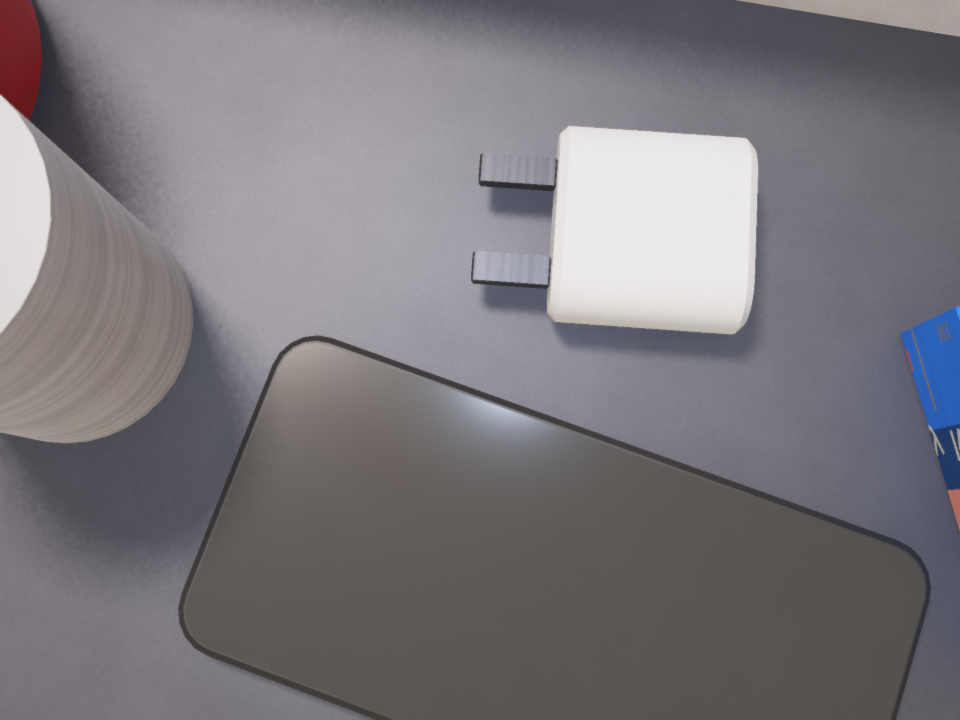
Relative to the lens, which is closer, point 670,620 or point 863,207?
point 670,620

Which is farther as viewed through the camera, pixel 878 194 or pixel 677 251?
pixel 878 194

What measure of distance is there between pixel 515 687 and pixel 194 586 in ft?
0.227

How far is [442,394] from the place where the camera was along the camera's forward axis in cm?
22.2

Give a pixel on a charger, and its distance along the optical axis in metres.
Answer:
[637, 229], 0.215 metres

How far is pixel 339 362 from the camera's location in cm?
22.3

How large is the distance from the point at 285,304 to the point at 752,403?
0.347 ft

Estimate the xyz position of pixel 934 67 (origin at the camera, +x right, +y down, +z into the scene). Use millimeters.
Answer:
(105, -68, 243)

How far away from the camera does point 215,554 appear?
217 mm

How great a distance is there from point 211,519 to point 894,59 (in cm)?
18.6

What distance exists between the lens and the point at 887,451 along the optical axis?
8.98 inches

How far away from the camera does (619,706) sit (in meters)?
0.212

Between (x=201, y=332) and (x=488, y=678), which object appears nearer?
(x=488, y=678)

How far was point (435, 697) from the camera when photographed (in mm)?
212

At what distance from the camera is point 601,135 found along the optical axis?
0.723 feet

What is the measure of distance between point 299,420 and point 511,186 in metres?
0.068

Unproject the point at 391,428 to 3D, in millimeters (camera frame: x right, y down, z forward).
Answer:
(-19, 14, 221)

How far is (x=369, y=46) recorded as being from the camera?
244 millimetres
